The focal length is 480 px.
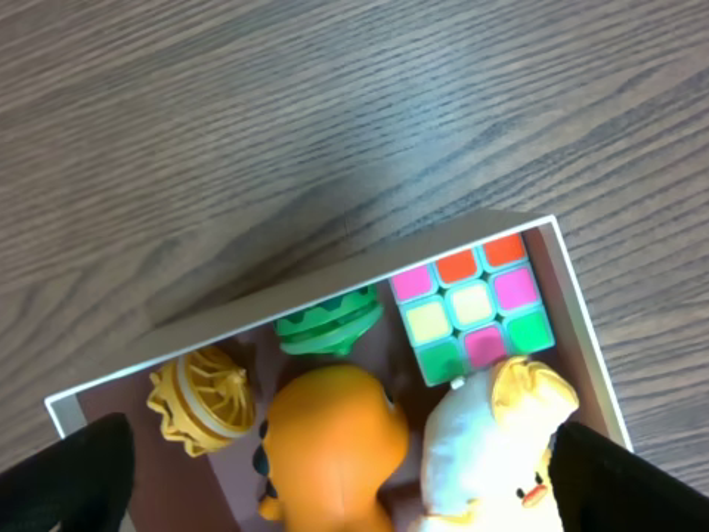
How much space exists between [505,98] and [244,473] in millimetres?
245

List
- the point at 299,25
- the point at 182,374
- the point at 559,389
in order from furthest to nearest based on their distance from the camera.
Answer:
the point at 299,25, the point at 182,374, the point at 559,389

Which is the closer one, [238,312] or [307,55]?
[238,312]

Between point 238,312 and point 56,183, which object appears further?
point 56,183

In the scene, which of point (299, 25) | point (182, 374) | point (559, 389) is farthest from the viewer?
point (299, 25)

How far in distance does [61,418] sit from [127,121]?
15.0 centimetres

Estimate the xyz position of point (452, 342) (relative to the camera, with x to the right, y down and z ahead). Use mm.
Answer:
(40, 31, 197)

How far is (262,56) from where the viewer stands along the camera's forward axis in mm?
238

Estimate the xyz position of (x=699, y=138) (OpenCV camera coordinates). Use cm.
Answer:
(17.1, -6.4, 24.0)

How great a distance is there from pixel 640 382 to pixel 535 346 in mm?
105

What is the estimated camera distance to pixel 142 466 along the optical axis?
20.7 cm

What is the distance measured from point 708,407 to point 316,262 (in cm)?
22.4

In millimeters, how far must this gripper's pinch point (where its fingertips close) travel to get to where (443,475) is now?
115

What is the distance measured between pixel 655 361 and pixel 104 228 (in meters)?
0.301

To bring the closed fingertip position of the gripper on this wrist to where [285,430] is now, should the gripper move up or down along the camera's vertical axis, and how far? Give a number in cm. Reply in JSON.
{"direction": "down", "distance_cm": 3.7}

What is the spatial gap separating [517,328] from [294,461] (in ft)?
0.357

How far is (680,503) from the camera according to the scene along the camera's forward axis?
2.49 inches

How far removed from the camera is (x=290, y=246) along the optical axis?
0.251 metres

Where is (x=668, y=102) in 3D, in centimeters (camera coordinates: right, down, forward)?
(15.5, -8.1, 23.8)

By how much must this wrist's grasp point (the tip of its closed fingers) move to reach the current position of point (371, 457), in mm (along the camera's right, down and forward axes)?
(10, 48, 111)

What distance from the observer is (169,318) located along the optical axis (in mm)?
257

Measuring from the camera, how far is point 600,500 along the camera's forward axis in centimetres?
7.9

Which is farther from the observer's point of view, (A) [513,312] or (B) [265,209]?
(B) [265,209]

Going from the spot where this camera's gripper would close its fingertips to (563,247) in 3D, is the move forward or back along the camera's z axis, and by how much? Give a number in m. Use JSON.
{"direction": "forward", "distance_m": 0.064}

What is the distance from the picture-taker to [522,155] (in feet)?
0.796

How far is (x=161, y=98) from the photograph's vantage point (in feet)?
0.795

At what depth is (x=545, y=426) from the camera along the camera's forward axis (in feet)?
0.606
